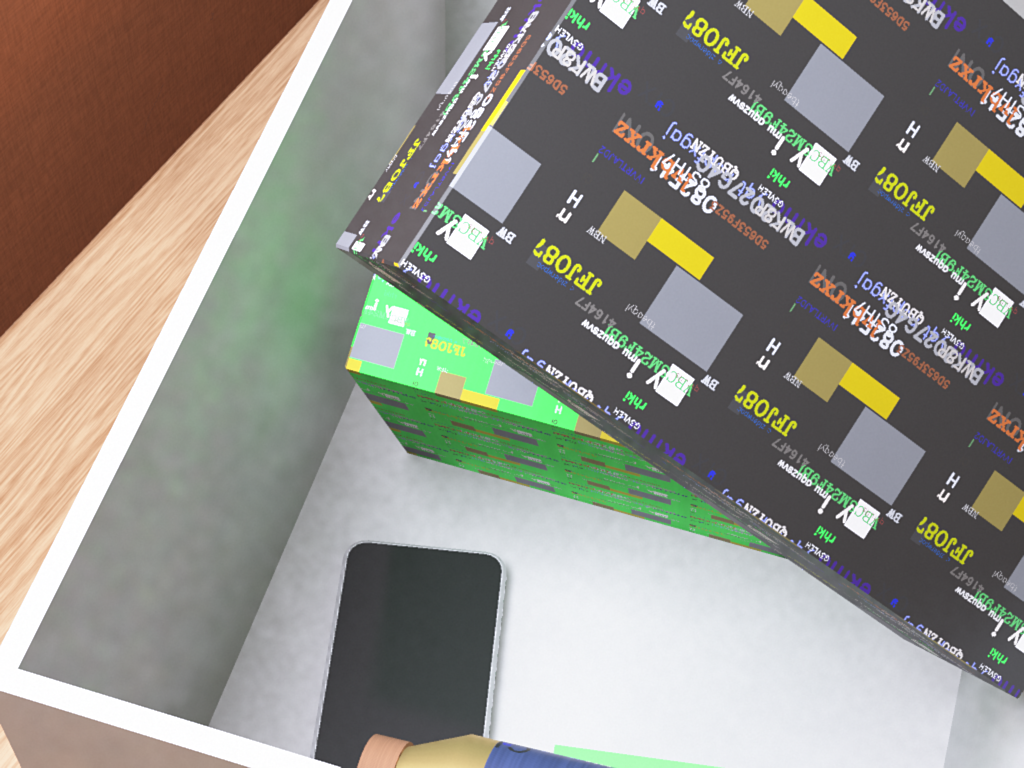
Which object lies further away from the lens, the spot at <274, 265> or the spot at <596, 163>?
spot at <274, 265>
Give me the range from the camera to the spot at <152, 567>. (Unit: inches) Leave out the unit.
24.9
Need the closer of the spot at <400, 94> and the spot at <199, 501> to the camera.
spot at <199, 501>
